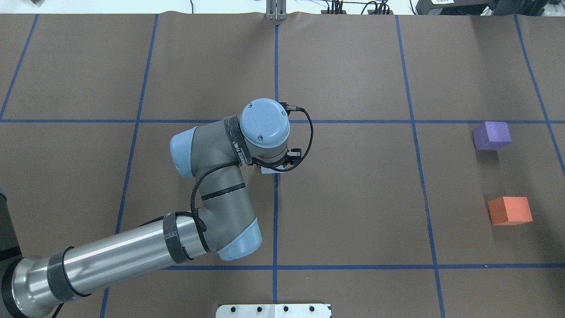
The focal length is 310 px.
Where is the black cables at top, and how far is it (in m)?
(333, 7), 1.135 m
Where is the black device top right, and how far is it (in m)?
(424, 7), 1.154 m
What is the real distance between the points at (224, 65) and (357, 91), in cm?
42.4
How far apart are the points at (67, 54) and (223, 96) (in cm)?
51.8
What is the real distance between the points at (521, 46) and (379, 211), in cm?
75.6
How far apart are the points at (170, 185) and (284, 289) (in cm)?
39.9
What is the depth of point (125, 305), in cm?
71.9
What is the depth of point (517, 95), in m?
0.94
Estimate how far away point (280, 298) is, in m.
0.73
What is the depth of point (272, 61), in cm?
97.6
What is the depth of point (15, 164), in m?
0.83
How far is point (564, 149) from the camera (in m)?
0.87
